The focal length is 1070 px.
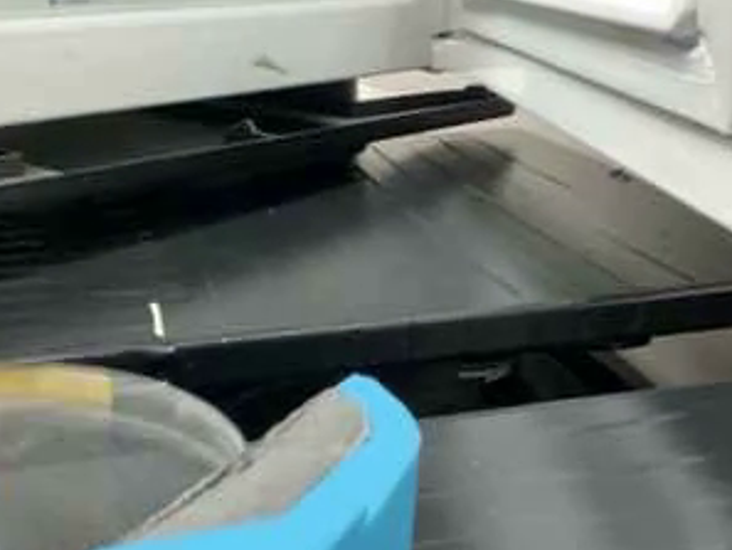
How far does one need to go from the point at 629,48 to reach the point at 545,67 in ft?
0.281

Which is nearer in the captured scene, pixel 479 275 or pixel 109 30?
pixel 479 275

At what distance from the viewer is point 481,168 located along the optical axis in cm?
47.7

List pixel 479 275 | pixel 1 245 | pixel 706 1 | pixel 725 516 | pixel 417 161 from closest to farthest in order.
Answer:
pixel 725 516 < pixel 706 1 < pixel 479 275 < pixel 1 245 < pixel 417 161

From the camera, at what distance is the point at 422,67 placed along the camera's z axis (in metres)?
0.545

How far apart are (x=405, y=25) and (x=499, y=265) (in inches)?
8.60

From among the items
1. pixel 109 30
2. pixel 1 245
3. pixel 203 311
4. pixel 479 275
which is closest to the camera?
pixel 203 311

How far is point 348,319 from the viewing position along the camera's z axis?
0.299 metres

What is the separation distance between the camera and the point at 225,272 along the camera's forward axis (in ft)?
1.111

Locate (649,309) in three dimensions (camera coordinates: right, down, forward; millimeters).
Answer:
(83, 10, 320)

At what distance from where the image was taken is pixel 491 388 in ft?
1.032

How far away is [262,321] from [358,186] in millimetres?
161

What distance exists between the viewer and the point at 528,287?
325mm

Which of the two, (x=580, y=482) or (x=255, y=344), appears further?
(x=255, y=344)

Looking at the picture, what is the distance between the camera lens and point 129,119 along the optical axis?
1.504ft

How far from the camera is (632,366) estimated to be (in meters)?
0.327

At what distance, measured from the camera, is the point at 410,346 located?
29.8cm

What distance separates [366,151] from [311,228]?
0.130m

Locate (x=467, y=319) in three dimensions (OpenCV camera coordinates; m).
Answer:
(0.028, 0.013, 0.303)

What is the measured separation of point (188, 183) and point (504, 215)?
0.118m

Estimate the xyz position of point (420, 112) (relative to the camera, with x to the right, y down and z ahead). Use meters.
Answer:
(0.024, -0.073, 0.481)

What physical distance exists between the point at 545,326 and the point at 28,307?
0.151 m

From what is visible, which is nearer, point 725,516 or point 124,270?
point 725,516
